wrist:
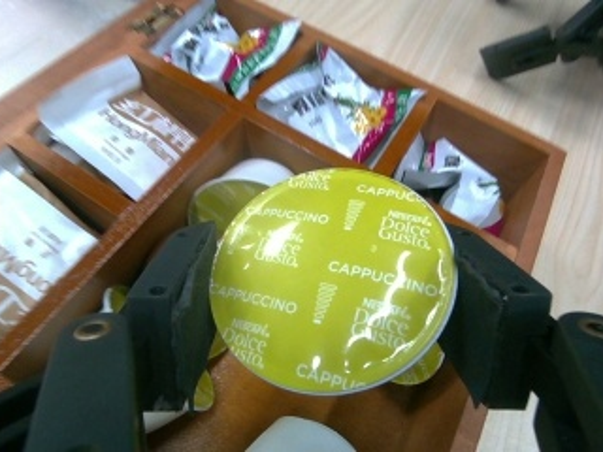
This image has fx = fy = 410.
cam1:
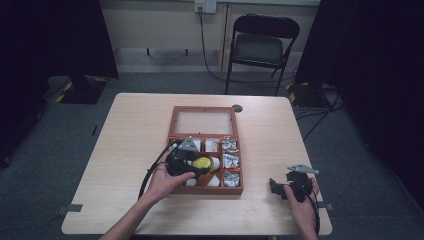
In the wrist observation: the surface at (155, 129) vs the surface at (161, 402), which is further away surface at (155, 129)
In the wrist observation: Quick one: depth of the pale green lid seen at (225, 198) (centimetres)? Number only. 15.6
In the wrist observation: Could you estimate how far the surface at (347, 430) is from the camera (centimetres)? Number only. 16.0
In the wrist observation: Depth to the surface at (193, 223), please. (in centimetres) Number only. 16.7
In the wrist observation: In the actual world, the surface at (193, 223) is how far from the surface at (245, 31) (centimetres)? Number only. 10.9
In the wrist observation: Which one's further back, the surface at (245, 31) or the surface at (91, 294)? surface at (245, 31)
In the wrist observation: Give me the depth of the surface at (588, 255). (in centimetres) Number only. 22.2
